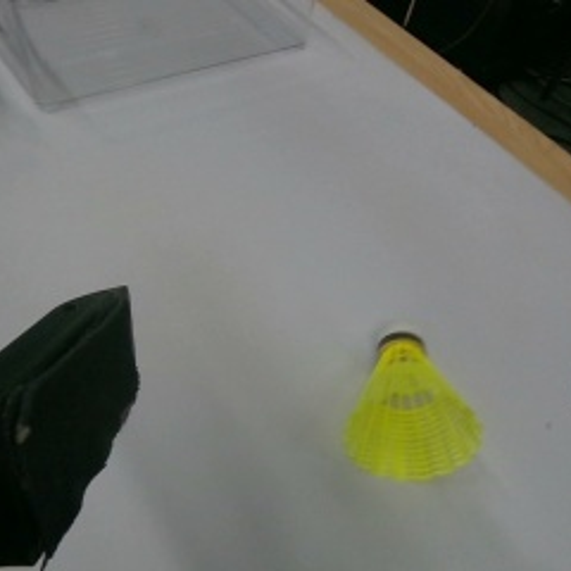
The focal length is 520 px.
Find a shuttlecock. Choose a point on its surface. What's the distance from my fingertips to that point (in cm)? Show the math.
Where the fingertips would meet: pixel (344, 315), depth ≈ 11.2 cm
Shuttlecock: pixel (415, 429), depth ≈ 26.3 cm
Forward = object depth − fingertip depth = 26.3 − 11.2 = 15.1 cm
Right of the fingertips ≈ 4.8 cm
Down from the fingertips ≈ 6.7 cm
Total distance = √(forward² + right² + down²) = √(15.1² + 4.8² + 6.7²) = 17.2 cm
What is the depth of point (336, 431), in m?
0.268
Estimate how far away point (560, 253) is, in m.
0.380
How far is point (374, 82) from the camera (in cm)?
47.1
